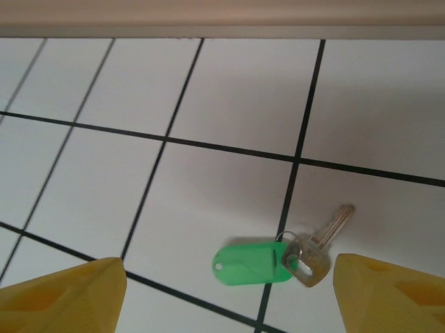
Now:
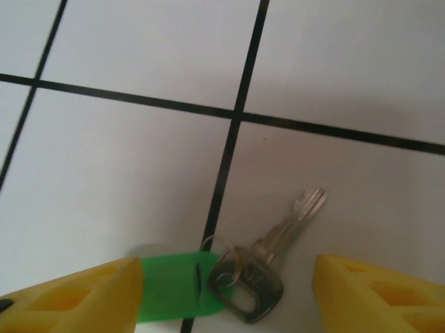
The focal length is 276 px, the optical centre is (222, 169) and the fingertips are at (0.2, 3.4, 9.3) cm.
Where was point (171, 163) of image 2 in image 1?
[253, 188]
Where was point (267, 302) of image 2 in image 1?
[319, 274]
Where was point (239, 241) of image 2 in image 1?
[301, 235]
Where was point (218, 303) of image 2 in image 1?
[288, 274]
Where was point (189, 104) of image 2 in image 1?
[262, 152]
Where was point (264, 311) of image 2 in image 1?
[317, 279]
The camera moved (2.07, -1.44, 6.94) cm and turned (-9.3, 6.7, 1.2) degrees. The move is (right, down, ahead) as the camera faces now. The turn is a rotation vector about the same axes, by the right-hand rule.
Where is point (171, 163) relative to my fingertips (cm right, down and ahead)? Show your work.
Match in image 1: (253, 188)
Lens distortion: small
With the camera's turn undone = (253, 188) rotated by (9.3, -6.7, -1.2) degrees = (220, 143)
Disparity in x = 220 - 171 = 49 px
Pixels from centre = 220 - 222 = -2 px
Depth = (focal length × move right - pixels from centre × move ahead) / disparity = (276 × 2.07 - (-2) × 6.94) / 49 = (571.32 - (-13.88)) / 49 = 585.2 / 49 = 11.9 cm
Right of the camera = (x - centre x) × depth / focal length = (171 - 222) × 11.9 / 276 = -2.2 cm
Down from the camera = (y - centre y) × depth / focal length = (163 - 169) × 11.9 / 276 = -0.3 cm
From the fingertips = (right, down, depth) - fingertips = (-2.2, -0.3, 11.9) - (0.2, 3.4, 9.3) = (-2.4, -3.7, 2.6) cm
Would the fingertips close on that exact spot? no
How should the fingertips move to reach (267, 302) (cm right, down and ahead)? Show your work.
Match in image 1: (319, 274)
Lens distortion: small
With the camera's turn undone = (319, 274) rotated by (9.3, -6.7, -1.2) degrees = (282, 221)
Disparity in y = 221 - 302 = -81 px
Pixels from centre = 221 - 169 = 52 px
Depth = (focal length × move down - pixels from centre × move ahead) / disparity = (276 × (-1.44) - 52 × 6.94) / (-81) = (-397.44 - 360.88) / (-81) = -758.32 / (-81) = 9.4 cm
Right of the camera = (x - centre x) × depth / focal length = (267 - 222) × 9.4 / 276 = 1.5 cm
Down from the camera = (y - centre y) × depth / focal length = (302 - 169) × 9.4 / 276 = 4.5 cm
From the fingertips = (right, down, depth) - fingertips = (1.5, 4.5, 9.4) - (0.2, 3.4, 9.3) = (1.3, 1.1, 0.1) cm
Would the fingertips close on that exact spot? maybe
